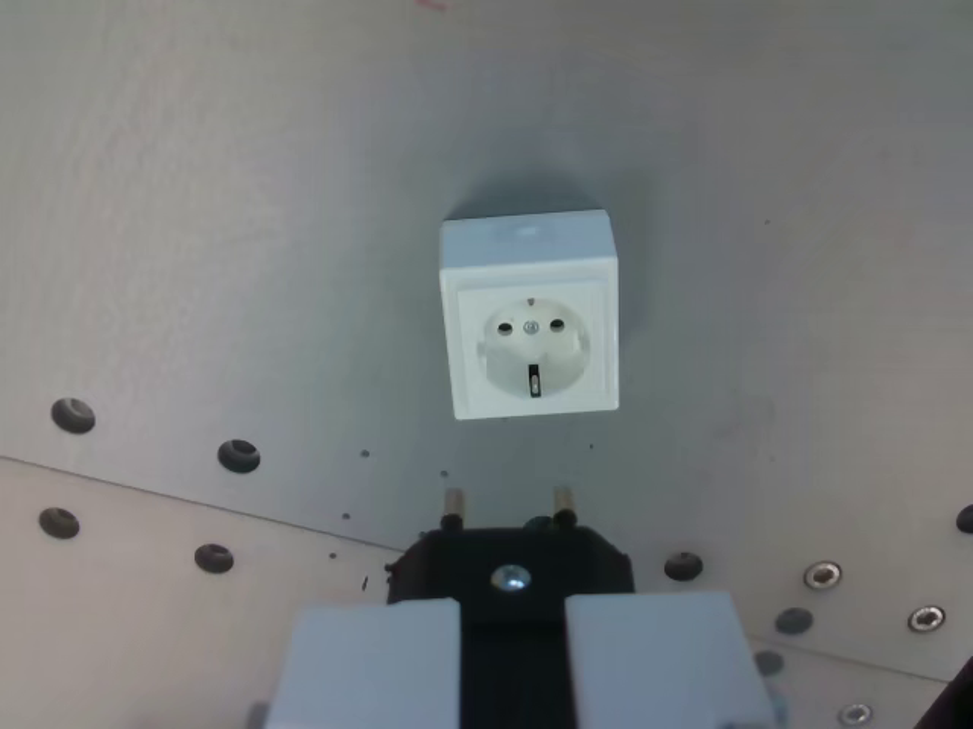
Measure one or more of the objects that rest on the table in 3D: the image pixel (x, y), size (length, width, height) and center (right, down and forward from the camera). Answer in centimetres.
1. white power socket: [529, 301]; [6.1, 5.9, 4.9]; [1.6, -2.0, 33.9] cm

